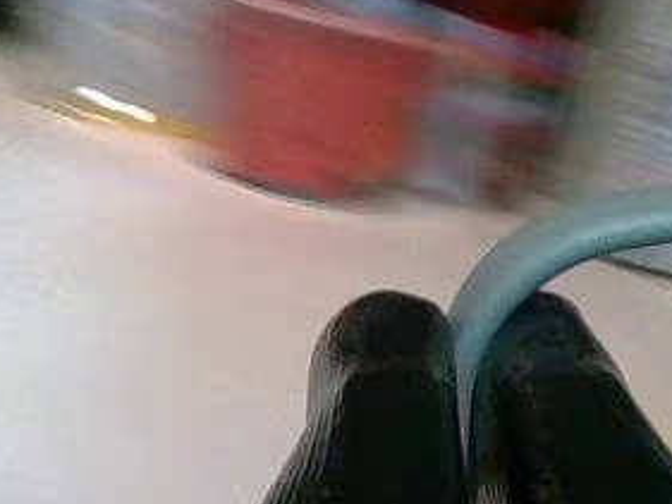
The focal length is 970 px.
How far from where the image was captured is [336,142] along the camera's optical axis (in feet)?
1.453

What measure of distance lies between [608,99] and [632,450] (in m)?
0.377

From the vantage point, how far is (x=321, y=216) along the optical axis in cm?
42.4

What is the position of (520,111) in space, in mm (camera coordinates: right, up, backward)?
(99, 75, -516)

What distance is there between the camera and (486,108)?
0.505m

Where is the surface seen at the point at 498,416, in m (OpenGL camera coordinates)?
(0.013, -0.014, -0.078)

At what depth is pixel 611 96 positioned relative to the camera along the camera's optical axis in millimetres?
423

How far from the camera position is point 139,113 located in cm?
52.5

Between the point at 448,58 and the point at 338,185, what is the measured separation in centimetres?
9.0

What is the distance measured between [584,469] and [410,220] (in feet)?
1.248

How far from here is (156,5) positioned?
1.671ft

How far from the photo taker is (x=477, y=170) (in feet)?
1.706

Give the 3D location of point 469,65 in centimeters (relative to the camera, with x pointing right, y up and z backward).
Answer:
(6.8, 9.4, -49.0)

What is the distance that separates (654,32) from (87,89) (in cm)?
28.8

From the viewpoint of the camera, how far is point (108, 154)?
17.82 inches

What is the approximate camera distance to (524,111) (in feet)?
1.698
